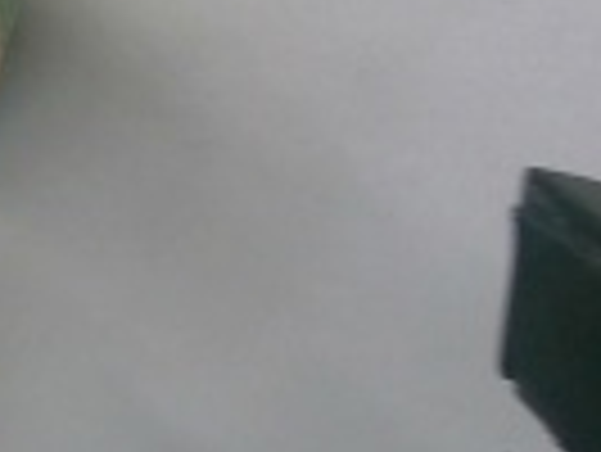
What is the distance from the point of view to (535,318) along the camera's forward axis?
0.100 metres

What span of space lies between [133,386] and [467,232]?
0.217 ft

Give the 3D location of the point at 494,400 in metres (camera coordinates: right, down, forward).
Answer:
(0.030, 0.028, 0.169)

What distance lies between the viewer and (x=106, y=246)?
173 mm

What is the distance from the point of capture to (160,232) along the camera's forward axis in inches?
6.93

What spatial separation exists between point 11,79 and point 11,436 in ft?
0.239

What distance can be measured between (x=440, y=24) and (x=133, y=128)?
0.223 feet

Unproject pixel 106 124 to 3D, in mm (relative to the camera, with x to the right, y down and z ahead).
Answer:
(-38, -20, 186)

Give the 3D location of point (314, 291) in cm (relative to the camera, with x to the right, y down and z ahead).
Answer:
(0.2, 1.1, 17.4)

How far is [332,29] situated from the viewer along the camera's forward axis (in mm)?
204

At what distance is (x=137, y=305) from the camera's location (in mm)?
168

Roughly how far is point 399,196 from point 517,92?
0.035 metres

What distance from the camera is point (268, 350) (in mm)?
168

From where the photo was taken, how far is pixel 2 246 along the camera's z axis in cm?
17.0

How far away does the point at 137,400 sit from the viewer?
0.160 metres

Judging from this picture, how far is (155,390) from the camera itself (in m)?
0.161

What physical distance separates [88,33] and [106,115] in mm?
21

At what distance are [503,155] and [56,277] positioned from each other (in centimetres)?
8.7
